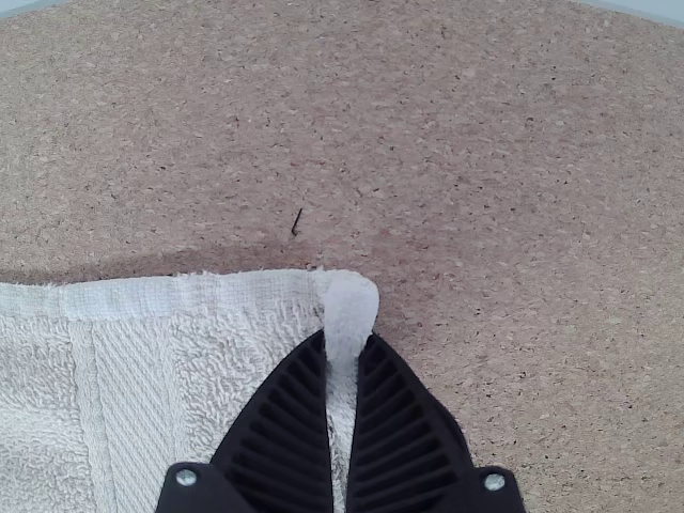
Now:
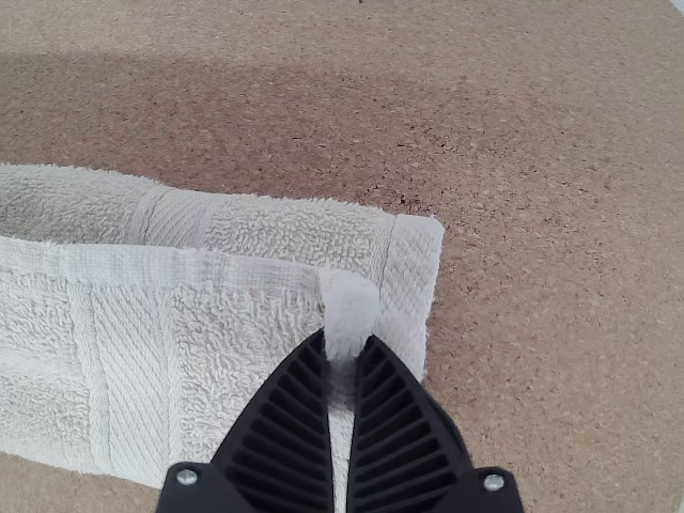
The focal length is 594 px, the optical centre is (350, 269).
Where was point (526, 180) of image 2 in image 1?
[570, 488]
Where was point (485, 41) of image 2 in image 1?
[517, 269]
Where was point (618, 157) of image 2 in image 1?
out of view
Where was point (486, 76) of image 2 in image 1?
[519, 341]
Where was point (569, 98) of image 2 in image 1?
[643, 343]
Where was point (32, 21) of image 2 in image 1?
out of view
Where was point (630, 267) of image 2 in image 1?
out of view
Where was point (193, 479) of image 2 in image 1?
on the gripper
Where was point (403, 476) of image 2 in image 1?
on the gripper
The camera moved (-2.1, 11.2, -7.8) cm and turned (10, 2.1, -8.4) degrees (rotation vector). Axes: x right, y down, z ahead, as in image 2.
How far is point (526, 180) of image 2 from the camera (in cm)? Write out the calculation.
Same point in image 1: (570, 488)
Lens distortion: too large to triangulate
Depth ≈ 19.3 cm
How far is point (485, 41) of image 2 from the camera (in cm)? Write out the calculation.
Same point in image 1: (517, 269)
Lens distortion: too large to triangulate
Depth ≈ 20.1 cm
